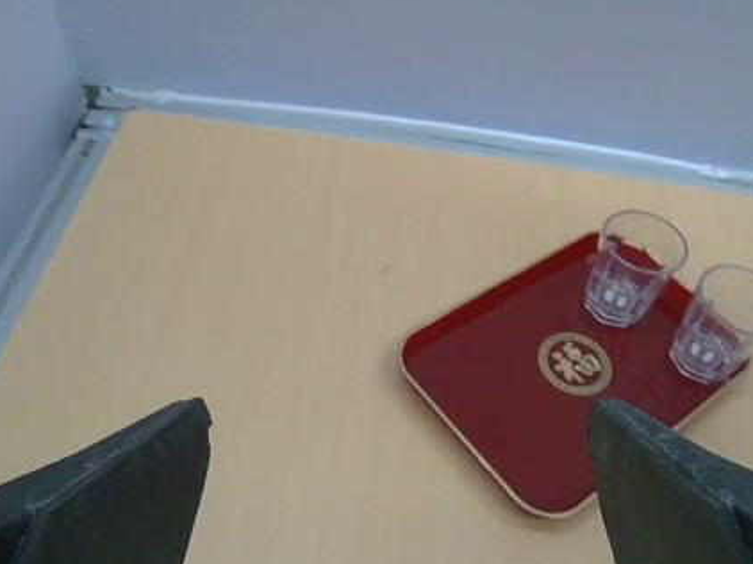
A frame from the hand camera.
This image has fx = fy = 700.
Looking at this image, would you say the gold emblem sits more than 30 centimetres from the gripper's fingertips in a direct line? Yes or no? yes
Is the tray located at (514, 368) offset to the left relative to the end effector? Yes or no? no
